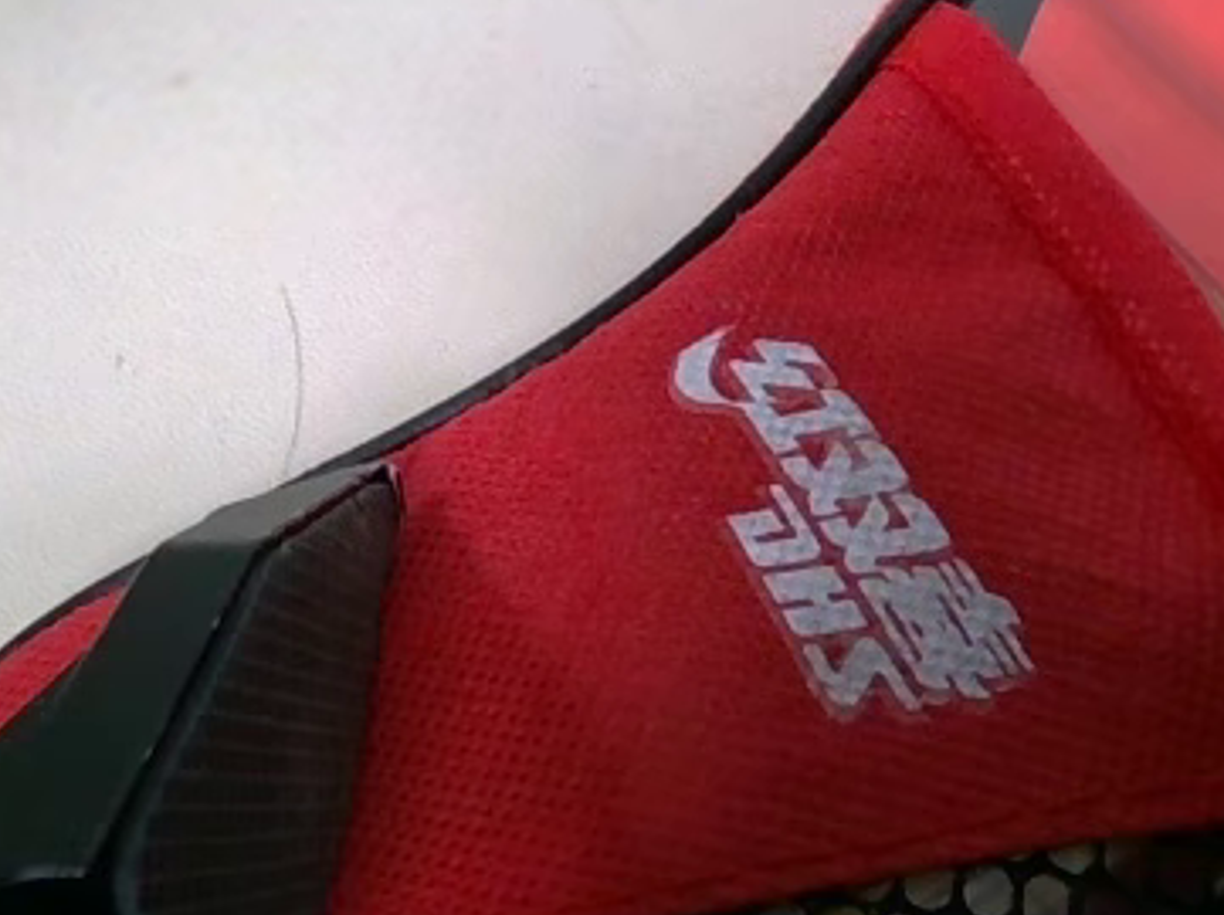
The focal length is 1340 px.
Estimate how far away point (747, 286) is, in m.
0.119
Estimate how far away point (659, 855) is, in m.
0.088
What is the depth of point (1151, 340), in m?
0.106
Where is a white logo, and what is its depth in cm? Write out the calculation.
Position in the image: (852, 560)
Opposite edges: (753, 341), (940, 702)
Apparent span = √((940 - 753)² + (702 - 341)²) = 407 px
Real span ≈ 3.2 cm
Distance = focal length × real span / apparent span = 1340 × 3.2 / 407 = 10.5 cm
